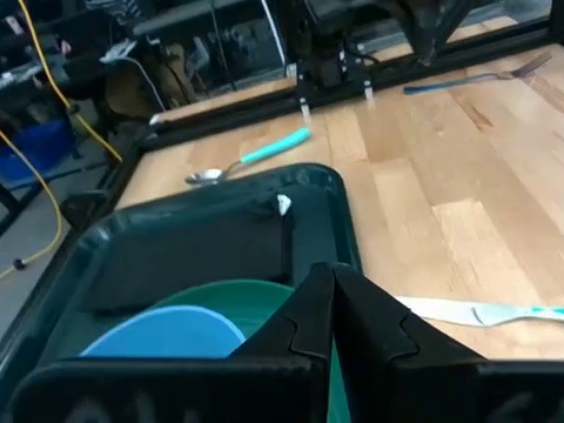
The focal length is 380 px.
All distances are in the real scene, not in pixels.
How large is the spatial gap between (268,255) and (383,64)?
1.398 feet

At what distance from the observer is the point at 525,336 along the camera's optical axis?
10.38 inches

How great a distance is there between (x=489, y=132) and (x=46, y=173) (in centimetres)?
321.5

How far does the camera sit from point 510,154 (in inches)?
16.09

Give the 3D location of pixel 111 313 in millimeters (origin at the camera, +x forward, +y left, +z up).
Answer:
(405, 179, -107)

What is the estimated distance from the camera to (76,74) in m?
1.712

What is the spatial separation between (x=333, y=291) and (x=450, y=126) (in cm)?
46.7

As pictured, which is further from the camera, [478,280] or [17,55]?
[17,55]

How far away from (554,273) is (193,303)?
0.999 feet

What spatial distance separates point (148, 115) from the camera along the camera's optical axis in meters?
2.327

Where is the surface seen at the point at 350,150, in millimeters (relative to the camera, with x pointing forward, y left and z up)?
(506, -92, 81)

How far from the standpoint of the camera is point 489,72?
0.554 meters

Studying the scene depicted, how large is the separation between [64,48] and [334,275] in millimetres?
2319

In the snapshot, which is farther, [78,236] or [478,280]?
[78,236]

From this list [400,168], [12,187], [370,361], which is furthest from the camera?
[12,187]

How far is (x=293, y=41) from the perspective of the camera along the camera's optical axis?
0.599 metres

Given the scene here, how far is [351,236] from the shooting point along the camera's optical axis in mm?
363

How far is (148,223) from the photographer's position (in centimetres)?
50.4

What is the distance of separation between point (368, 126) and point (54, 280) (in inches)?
17.51

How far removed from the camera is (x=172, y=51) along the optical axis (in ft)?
3.173

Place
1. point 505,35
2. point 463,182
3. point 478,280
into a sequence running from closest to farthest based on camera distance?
point 478,280, point 463,182, point 505,35

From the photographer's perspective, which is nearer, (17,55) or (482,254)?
(482,254)

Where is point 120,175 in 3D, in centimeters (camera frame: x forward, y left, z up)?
(62.8, 26.1, 5.8)
